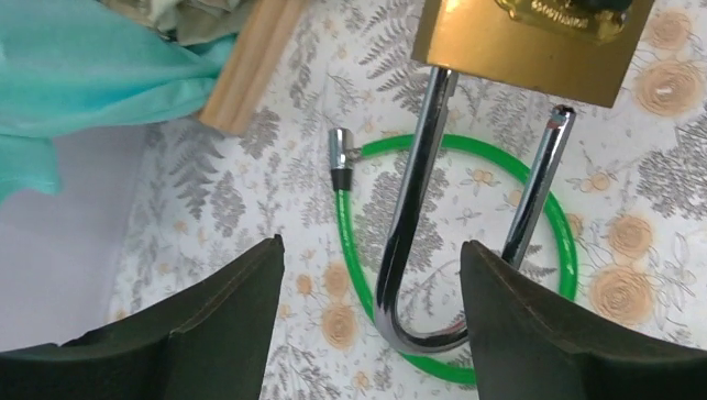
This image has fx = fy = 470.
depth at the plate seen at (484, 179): No plate in view
the spot at (678, 288) z-depth: 0.30 meters
foreground pick, the spot at (41, 119) vs the spot at (174, 171): The spot at (41, 119)
chrome shackle (x, y): (409, 204)
